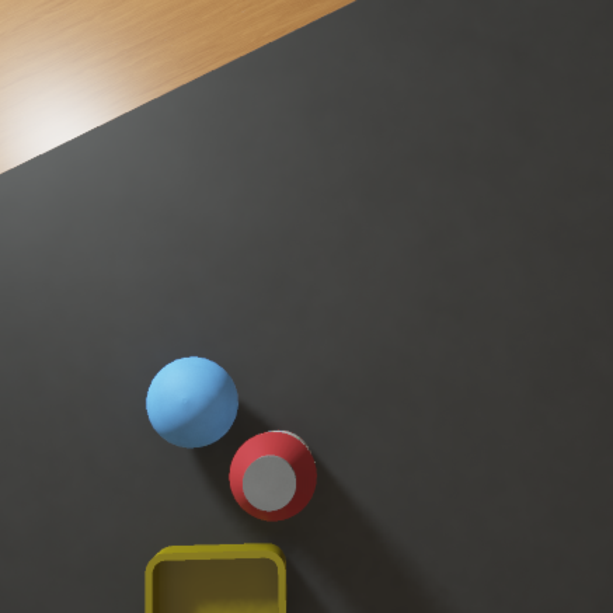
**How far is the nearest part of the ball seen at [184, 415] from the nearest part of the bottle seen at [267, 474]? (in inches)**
0.8

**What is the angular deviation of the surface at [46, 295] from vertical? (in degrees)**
90

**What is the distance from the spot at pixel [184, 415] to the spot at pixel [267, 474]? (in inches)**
4.8

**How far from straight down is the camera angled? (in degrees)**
11

